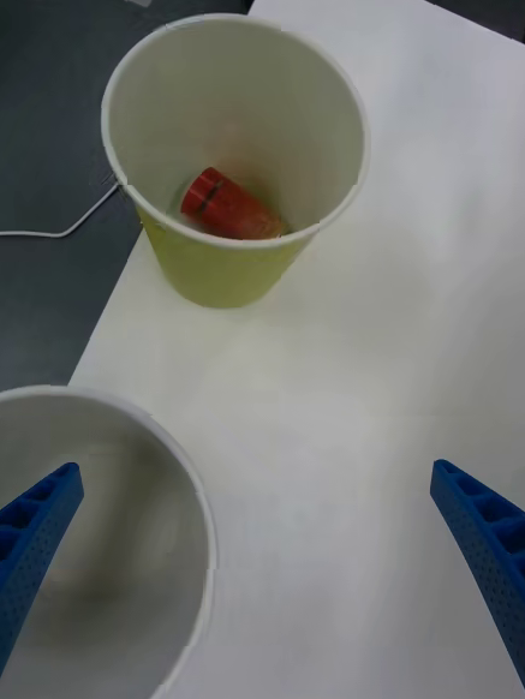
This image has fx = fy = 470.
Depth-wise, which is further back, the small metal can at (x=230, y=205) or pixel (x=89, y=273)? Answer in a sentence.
In terms of distance to the camera, between the small metal can at (x=230, y=205) and pixel (x=89, y=273) the larger belongs to pixel (x=89, y=273).
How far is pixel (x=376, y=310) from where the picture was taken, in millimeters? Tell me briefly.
The distance from the camera to pixel (x=376, y=310) is 605 mm.
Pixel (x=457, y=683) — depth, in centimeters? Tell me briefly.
The camera is separated from pixel (x=457, y=683) by 51.6 cm.
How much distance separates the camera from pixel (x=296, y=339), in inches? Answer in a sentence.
The estimated depth of pixel (x=296, y=339) from the camera is 22.8 in.
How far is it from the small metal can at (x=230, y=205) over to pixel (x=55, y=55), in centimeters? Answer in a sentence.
The straight-line distance between the small metal can at (x=230, y=205) and pixel (x=55, y=55) is 141.1 cm.
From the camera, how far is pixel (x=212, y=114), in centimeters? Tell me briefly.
Pixel (x=212, y=114) sits 46.5 cm from the camera.
